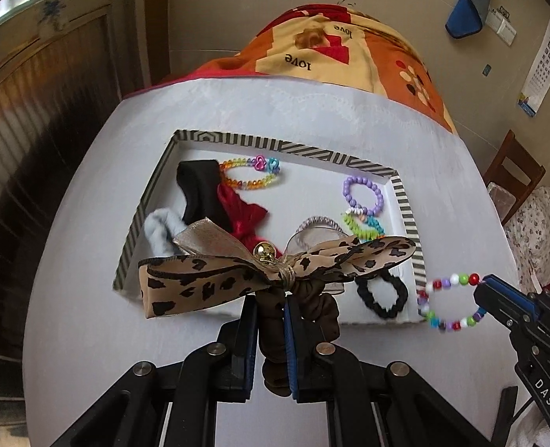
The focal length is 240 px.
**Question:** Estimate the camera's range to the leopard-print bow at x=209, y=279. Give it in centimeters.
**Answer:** The leopard-print bow at x=209, y=279 sits about 9.1cm away.

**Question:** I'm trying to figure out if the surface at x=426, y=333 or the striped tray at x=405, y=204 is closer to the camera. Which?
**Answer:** The surface at x=426, y=333, it seems.

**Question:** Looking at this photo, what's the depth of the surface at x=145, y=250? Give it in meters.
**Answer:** Approximately 0.233m.

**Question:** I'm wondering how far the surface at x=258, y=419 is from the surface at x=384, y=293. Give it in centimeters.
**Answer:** approx 19.9cm

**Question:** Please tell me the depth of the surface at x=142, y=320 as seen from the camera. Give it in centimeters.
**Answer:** 19.9cm from the camera.

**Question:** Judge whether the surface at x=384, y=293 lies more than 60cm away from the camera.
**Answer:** Nope

